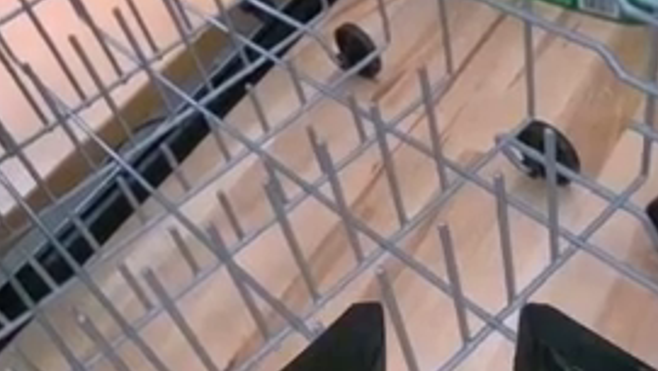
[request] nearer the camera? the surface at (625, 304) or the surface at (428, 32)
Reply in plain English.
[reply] The closer one is the surface at (625, 304).
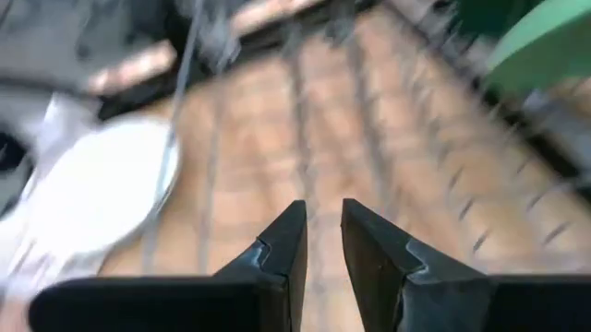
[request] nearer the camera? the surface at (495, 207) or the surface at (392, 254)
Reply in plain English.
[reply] The closer one is the surface at (392, 254).
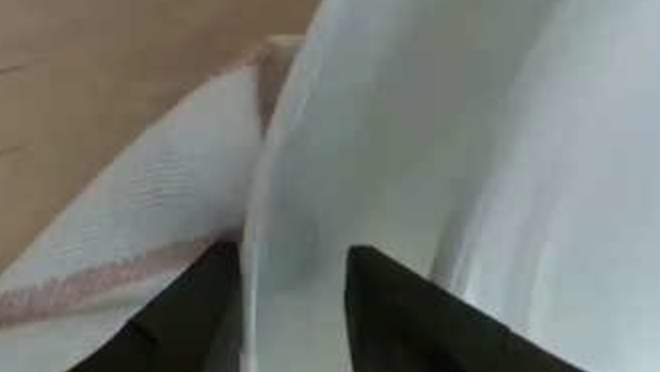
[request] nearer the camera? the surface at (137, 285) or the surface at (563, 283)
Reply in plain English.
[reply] The closer one is the surface at (137, 285).
